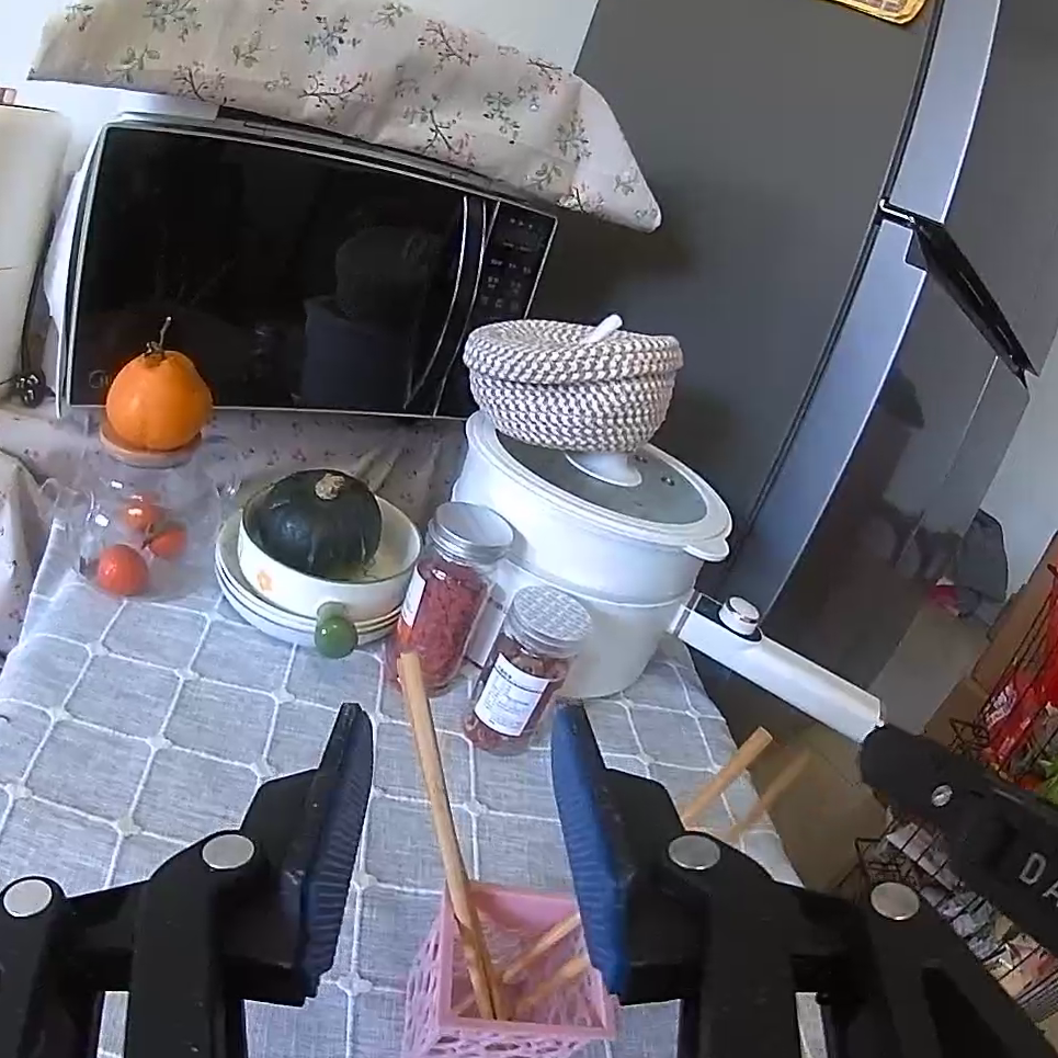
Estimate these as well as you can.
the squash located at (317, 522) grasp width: 10.6 cm
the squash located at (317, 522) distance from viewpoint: 52.3 cm
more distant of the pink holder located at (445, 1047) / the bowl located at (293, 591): the bowl
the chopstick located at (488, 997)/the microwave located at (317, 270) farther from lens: the microwave
